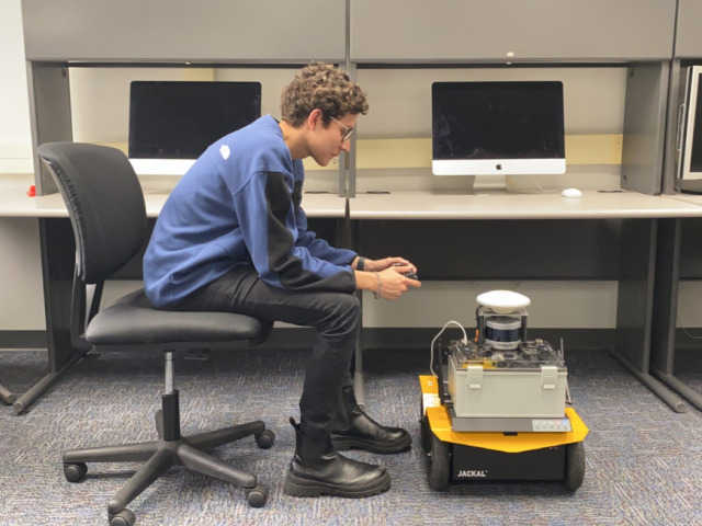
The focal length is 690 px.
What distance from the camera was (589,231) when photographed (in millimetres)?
2689

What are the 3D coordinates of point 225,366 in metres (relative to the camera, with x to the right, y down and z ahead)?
(-0.48, 0.40, 2.62)

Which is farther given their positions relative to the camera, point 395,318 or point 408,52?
point 395,318

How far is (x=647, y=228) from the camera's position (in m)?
2.44

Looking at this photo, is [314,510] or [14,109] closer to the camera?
[314,510]

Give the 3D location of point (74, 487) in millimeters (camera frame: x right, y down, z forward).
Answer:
(-691, 559, 1708)

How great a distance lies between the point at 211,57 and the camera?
7.72ft

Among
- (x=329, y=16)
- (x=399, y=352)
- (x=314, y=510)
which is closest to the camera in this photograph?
(x=314, y=510)

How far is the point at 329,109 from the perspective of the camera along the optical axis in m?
1.60

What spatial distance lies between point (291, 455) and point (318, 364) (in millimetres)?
439

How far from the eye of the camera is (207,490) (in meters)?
1.70

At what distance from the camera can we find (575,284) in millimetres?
2807

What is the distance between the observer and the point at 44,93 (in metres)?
2.49

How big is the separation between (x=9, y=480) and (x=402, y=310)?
1573 millimetres

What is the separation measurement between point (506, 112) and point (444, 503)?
1468mm

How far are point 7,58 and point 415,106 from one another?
5.26 feet

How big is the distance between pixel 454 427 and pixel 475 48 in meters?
1.35

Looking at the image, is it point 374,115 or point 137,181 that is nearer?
point 137,181

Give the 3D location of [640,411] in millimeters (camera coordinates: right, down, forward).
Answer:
(926, 476, 2195)

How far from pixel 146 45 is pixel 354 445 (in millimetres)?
1514

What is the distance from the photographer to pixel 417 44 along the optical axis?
2.34 m

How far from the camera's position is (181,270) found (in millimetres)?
1553

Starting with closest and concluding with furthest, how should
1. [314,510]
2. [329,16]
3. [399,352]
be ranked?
[314,510] < [329,16] < [399,352]
